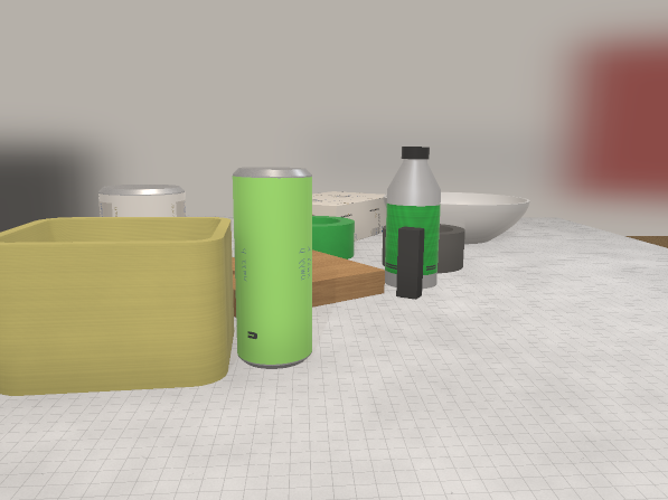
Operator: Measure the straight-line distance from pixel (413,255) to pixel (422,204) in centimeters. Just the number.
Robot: 6.4
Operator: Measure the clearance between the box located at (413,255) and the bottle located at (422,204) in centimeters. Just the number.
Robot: 2.1
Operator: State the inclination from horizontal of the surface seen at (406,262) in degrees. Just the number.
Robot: 90
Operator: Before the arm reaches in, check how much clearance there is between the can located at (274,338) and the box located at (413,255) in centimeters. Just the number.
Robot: 16.9
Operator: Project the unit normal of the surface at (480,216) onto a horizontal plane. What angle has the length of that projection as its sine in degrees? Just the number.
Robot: 63
